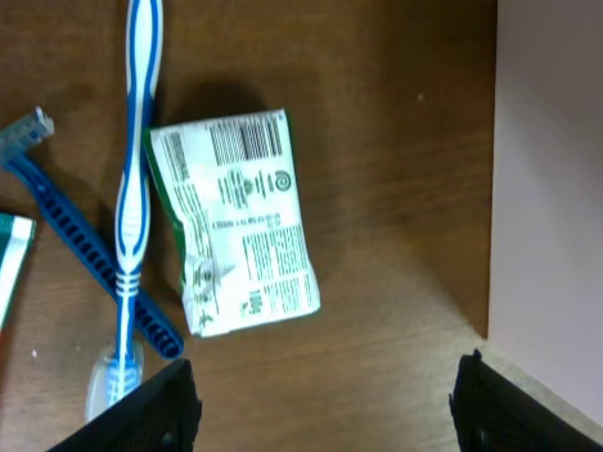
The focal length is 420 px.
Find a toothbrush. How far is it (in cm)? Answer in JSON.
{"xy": [143, 34], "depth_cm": 16.5}
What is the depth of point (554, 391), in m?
0.18
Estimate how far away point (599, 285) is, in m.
0.15
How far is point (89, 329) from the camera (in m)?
0.19
